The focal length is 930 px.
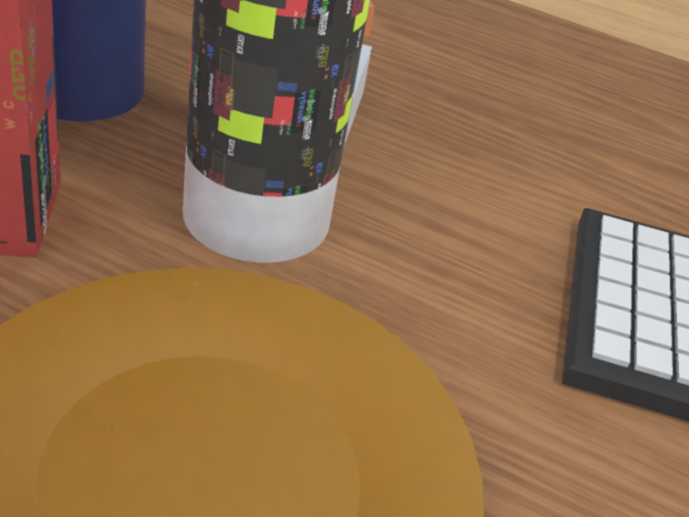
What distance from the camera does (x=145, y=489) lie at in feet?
1.11

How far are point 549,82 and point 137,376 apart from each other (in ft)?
1.28

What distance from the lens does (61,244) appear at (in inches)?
17.35

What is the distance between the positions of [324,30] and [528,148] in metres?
0.23

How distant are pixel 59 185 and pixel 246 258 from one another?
0.352 feet

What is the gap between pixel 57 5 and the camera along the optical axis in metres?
0.48

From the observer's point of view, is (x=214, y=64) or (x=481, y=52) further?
(x=481, y=52)

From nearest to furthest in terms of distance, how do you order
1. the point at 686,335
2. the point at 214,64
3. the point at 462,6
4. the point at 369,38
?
the point at 214,64, the point at 686,335, the point at 369,38, the point at 462,6

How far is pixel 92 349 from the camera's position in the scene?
1.248ft

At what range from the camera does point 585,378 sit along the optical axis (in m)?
0.41

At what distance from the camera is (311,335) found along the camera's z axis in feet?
1.32

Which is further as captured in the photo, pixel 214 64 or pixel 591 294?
pixel 591 294

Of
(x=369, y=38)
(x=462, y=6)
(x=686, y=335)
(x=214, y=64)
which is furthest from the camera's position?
(x=462, y=6)

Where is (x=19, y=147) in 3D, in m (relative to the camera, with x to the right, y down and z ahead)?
(-0.137, -0.047, 0.391)

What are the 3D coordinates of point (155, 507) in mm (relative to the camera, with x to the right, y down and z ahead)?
(-68, 89, 334)

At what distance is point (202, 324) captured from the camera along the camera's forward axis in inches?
15.77

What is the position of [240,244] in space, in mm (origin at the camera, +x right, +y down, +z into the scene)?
(-50, -7, 446)

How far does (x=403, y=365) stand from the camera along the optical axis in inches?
15.51

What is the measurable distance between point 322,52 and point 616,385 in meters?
0.19

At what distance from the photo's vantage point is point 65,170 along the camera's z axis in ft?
1.59

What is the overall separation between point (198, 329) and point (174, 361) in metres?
0.02

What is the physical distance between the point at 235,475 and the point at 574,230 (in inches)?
10.03
